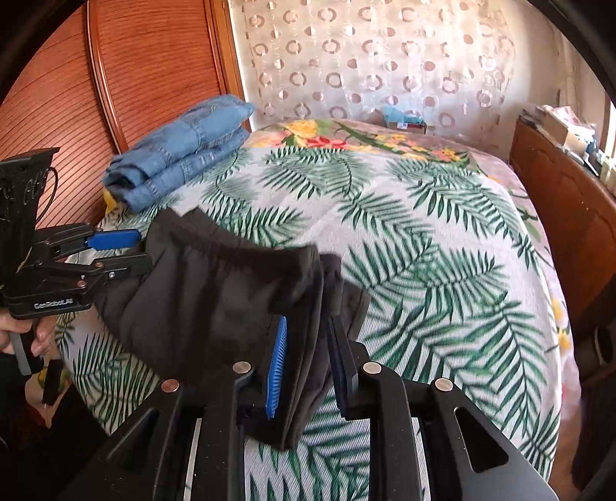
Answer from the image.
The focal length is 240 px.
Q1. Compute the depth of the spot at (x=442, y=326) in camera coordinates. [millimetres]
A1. 154 mm

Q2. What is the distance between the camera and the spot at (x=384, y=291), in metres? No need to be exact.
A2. 0.18 m

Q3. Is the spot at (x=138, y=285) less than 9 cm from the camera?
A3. no

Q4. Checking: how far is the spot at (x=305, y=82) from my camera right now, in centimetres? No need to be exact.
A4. 161 cm

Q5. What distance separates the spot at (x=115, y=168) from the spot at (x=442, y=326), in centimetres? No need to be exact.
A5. 51 cm

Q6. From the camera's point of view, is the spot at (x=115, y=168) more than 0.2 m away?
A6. yes

